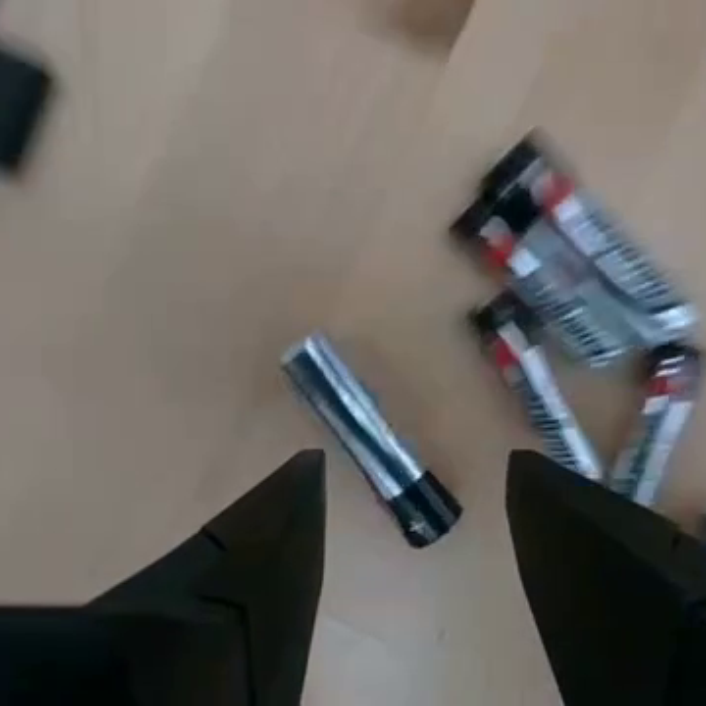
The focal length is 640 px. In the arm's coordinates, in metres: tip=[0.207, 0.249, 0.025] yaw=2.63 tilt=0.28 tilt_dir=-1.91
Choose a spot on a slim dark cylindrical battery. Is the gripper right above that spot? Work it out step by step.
Slim dark cylindrical battery: pixel (414, 493)
Spot straight below the gripper: (412, 424)
Offset right in the picture: about 0.000 m
Offset up in the picture: about -0.013 m
Picture right, in the arm's axes = (cos(yaw), sin(yaw)) = (cos(2.63), sin(2.63)) = (-0.872, 0.490)
Picture up, in the arm's axes = (-sin(yaw), cos(yaw)) = (-0.490, -0.872)
Move = offset right * picture right + offset up * picture up = 0.000 * (-0.872, 0.490) + (-0.013) * (-0.490, -0.872) = (0.006, 0.011) m
New position = tip + move = (0.207, 0.249) + (0.006, 0.011) = (0.213, 0.260) m
Length of the move = sqrt(0.006^2 + 0.011^2) = 0.013 m
Lined up (within 0.02 m)? 0.013 < 0.02, so yes
